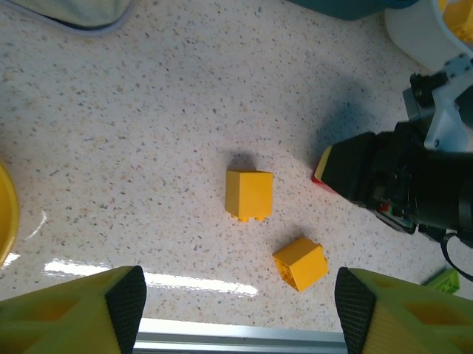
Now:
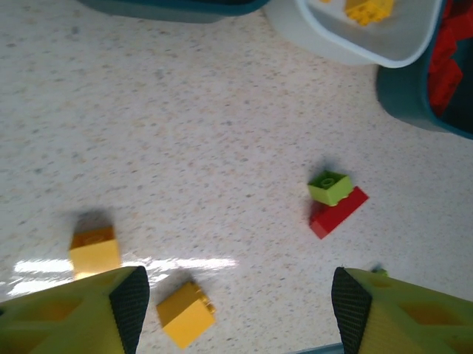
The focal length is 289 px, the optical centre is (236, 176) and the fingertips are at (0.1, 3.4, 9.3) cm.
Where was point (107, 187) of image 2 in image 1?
[257, 136]
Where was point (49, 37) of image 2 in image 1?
[242, 11]
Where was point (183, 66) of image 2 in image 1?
[324, 52]
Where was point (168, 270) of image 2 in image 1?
[286, 222]
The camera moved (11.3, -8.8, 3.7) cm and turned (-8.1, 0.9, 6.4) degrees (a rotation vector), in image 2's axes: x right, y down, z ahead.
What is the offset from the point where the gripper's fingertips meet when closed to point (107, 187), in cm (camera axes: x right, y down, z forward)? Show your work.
Match in image 1: (257, 136)
Lens distortion: small
Corrected for the turn = (257, 136) rotated by (8.1, -0.9, -6.4) degrees = (246, 91)
Shift in x = 246 − 107 = 139 px
Pixels from centre = 246 − 236 = 10 px
Depth = (focal length × move right − pixels from centre × move ahead) ÷ shift = (289 × 11.3 − 10 × 3.7) ÷ 139 = (3265.7 − 37) ÷ 139 = 3228.7 ÷ 139 = 23.2 cm
Right of the camera = (x − centre x) × depth ÷ focal length = (107 − 236) × 23.2 ÷ 289 = -10.4 cm
Down from the camera = (y − centre y) × depth ÷ focal length = (187 − 176) × 23.2 ÷ 289 = 0.9 cm
From the fingertips = (right, down, depth) − fingertips = (-10.4, 0.9, 23.2) − (0.1, 3.4, 9.3) = (-10.5, -2.5, 13.9) cm
Would the fingertips close on that exact spot? no
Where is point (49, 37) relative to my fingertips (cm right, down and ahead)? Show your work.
Match in image 1: (242, 11)
Lens distortion: small
Corrected for the turn = (242, 11) rotated by (8.1, -0.9, -6.4) degrees = (215, -48)
Shift in x = 215 − 49 = 166 px
Pixels from centre = 215 − 236 = -21 px
Depth = (focal length × move right − pixels from centre × move ahead) ÷ shift = (289 × 11.3 − (-21) × 3.7) ÷ 166 = (3265.7 − (-77.7)) ÷ 166 = 3343.4 ÷ 166 = 20.1 cm
Right of the camera ≈ -13.2 cm
Down from the camera ≈ -9.9 cm
From the fingertips = (right, down, depth) − fingertips = (-13.2, -9.9, 20.1) − (0.1, 3.4, 9.3) = (-13.3, -13.3, 10.8) cm
Would the fingertips close on that exact spot? no
